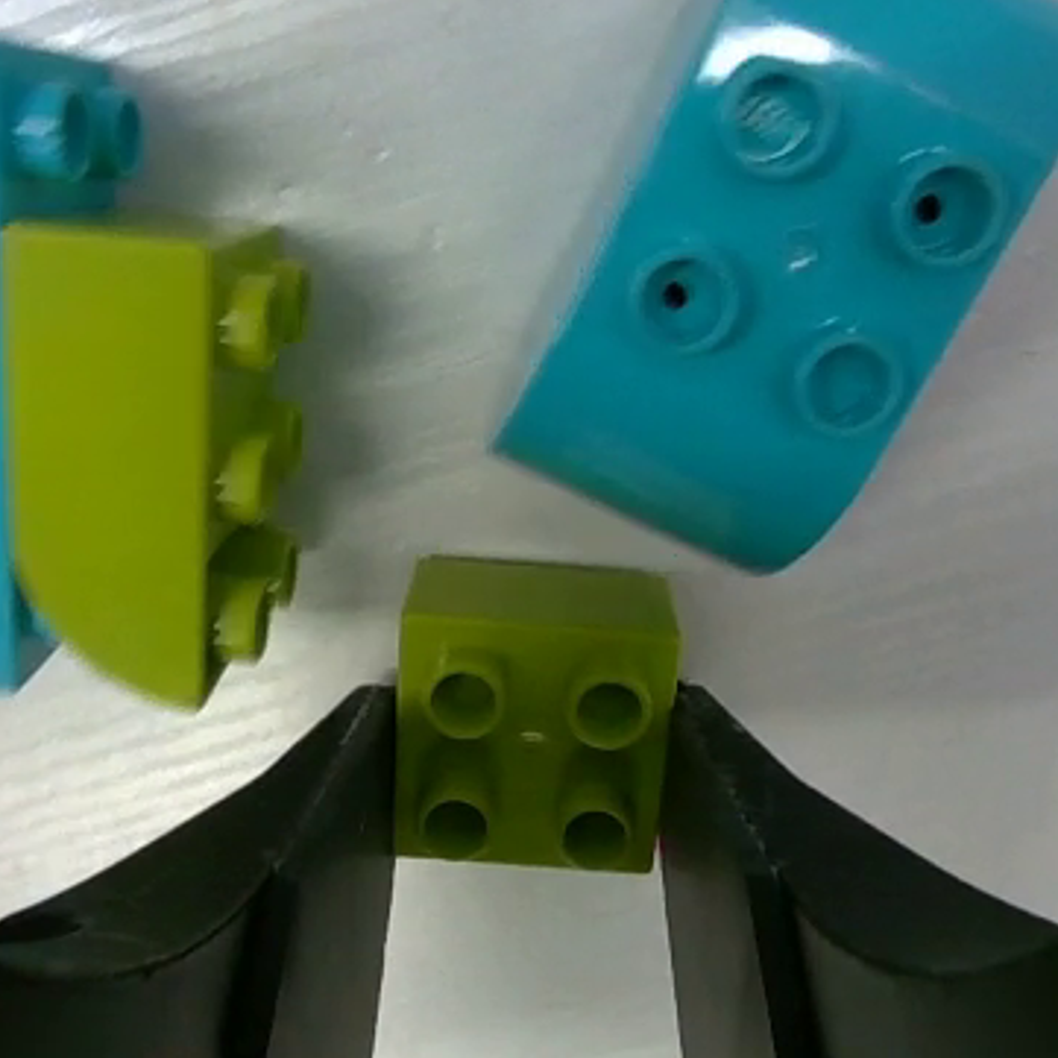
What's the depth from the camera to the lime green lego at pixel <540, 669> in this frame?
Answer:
Roughly 12.8 centimeters.
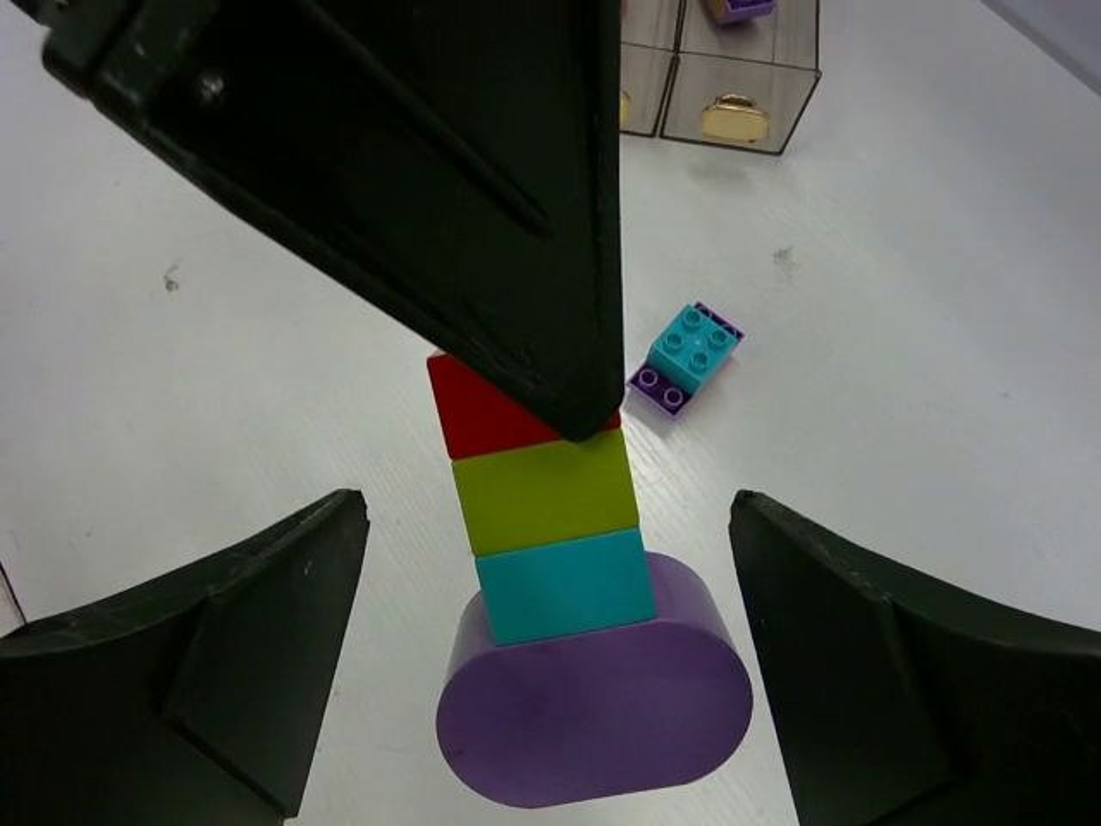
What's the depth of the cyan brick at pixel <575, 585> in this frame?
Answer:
Roughly 12.6 centimeters.
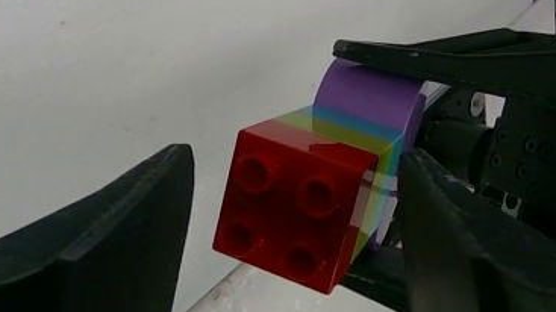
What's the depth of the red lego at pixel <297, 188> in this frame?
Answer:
Roughly 13.4 centimeters.
